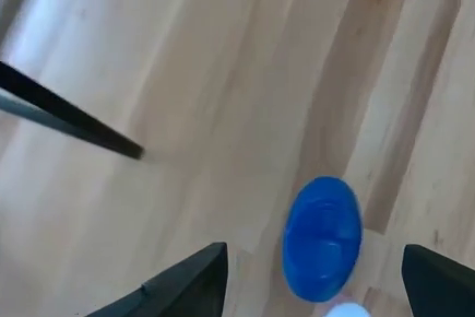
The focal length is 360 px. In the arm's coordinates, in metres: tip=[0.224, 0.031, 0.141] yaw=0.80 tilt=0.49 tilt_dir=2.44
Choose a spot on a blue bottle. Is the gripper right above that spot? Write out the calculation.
Blue bottle: pixel (322, 238)
Where the gripper would land: (316, 257)
Offset right in the picture ≈ 0.003 m
Offset up in the picture ≈ 0.010 m
Picture right, in the arm's axes = (cos(yaw), sin(yaw)) = (cos(0.80), sin(0.80)) = (0.697, 0.717)
Picture up, in the arm's axes = (-sin(yaw), cos(yaw)) = (-0.717, 0.697)
Move = offset right × picture right + offset up × picture up = 0.003 × (0.697, 0.717) + 0.010 × (-0.717, 0.697) = (-0.005, 0.009) m
Target = tip + move = (0.224, 0.031) + (-0.005, 0.009) = (0.219, 0.040) m
Length of the move = √((-0.005)² + 0.009²) = 0.010 m
Lined up (within 0.02 m)? 0.010 < 0.02, so yes
